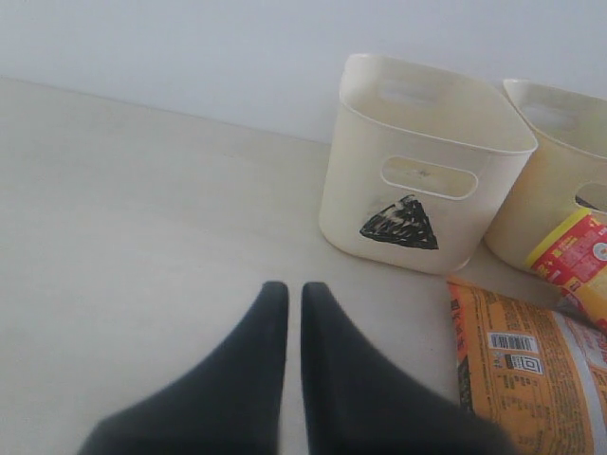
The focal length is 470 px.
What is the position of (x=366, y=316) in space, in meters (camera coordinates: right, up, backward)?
(0.056, -0.094, -0.401)

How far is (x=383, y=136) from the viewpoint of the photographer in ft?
1.246

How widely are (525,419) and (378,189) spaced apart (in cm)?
20.4

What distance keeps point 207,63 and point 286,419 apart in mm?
492

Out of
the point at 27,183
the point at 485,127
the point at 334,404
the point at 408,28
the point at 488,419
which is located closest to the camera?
the point at 334,404

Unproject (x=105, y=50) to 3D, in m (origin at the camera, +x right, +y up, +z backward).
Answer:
(-0.272, 0.216, -0.653)

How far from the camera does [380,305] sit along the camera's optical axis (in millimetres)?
415

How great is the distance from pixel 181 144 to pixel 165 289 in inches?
10.76

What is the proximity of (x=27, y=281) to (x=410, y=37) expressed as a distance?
1.649 ft

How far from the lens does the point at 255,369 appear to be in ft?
0.240

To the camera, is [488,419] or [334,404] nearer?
[334,404]

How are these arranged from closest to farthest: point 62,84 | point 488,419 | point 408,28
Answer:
point 488,419 → point 408,28 → point 62,84

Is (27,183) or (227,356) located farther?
(27,183)

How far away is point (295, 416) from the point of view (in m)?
0.311

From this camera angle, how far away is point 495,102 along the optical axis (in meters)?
0.533

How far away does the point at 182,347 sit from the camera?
0.340 meters

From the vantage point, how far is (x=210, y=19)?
614mm

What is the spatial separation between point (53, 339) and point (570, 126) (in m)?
0.655

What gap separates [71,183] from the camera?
0.492 meters

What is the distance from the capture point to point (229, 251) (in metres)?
0.441

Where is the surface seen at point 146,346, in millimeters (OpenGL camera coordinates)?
(-111, -100, -335)

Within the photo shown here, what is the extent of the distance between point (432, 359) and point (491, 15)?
429 millimetres

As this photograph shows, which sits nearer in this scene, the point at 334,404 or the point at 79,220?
the point at 334,404
